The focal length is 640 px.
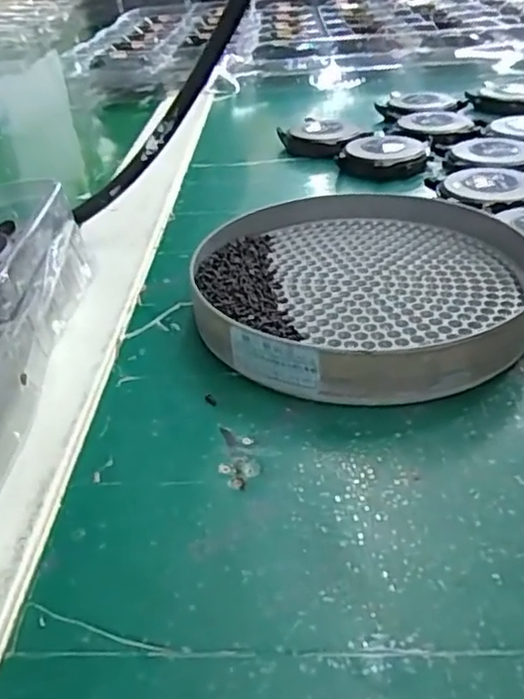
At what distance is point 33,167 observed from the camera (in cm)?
105.7

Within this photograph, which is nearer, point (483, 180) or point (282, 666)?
point (282, 666)

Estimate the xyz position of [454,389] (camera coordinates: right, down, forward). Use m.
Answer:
(0.054, 0.011, 0.181)

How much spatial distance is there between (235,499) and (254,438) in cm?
2.2

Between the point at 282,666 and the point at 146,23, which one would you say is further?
the point at 146,23

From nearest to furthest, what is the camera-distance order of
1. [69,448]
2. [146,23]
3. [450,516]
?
1. [450,516]
2. [69,448]
3. [146,23]

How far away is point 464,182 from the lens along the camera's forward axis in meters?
0.289

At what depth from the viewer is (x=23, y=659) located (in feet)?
0.401

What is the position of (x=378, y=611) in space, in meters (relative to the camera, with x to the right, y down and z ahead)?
(0.023, 0.052, 0.128)

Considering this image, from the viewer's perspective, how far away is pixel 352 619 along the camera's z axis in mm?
126

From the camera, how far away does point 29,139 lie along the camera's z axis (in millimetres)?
1012

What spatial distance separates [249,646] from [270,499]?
3.8 centimetres

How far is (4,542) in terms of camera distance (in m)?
0.145

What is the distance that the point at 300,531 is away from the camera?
0.145 meters

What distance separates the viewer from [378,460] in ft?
0.531

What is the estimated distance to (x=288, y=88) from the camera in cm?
51.3

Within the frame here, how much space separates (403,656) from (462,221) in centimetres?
17.3

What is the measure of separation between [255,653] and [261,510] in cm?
3.6

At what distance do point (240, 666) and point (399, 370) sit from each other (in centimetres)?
8.5

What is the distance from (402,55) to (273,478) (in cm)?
45.5

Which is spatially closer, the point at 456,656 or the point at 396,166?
the point at 456,656

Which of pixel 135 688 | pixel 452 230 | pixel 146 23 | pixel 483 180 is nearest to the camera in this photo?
pixel 135 688

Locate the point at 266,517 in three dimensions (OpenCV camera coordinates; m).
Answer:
(0.001, 0.039, 0.149)
